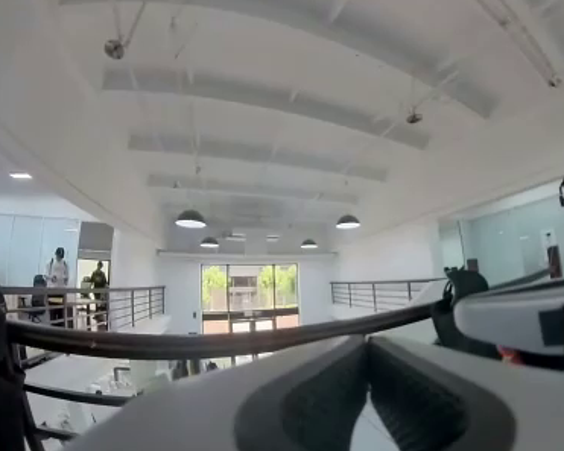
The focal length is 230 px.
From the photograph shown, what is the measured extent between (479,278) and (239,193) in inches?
188.19

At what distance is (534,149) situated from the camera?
1.738 metres

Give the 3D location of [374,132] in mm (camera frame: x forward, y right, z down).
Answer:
(3406, 1461, -1571)

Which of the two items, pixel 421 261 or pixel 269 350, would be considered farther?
pixel 421 261

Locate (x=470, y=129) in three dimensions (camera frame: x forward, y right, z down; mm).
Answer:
(2742, 3001, -1666)

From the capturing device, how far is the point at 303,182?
5.086 m

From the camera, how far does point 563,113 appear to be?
1266 mm

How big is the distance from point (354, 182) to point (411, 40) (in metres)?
3.400

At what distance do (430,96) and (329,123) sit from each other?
158.2 cm

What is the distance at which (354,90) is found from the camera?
2.765 metres

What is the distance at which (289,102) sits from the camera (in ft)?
10.354

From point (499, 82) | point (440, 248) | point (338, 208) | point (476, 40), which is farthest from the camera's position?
point (338, 208)

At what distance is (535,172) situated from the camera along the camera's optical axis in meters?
1.744

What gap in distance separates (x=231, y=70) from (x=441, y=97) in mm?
2821

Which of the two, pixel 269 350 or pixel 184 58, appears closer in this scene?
pixel 269 350

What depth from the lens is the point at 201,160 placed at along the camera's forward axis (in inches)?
171.54

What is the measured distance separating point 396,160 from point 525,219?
286.0 centimetres

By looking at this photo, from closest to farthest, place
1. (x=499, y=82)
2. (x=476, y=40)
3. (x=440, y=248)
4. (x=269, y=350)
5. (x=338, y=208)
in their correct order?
(x=269, y=350) → (x=476, y=40) → (x=499, y=82) → (x=440, y=248) → (x=338, y=208)

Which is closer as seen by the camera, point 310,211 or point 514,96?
point 514,96

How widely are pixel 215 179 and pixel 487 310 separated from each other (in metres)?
5.221

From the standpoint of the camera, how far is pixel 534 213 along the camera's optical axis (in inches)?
94.12

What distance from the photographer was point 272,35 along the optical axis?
6.963 feet

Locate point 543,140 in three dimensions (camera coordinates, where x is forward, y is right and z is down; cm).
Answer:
(159.4, 329.2, -119.2)
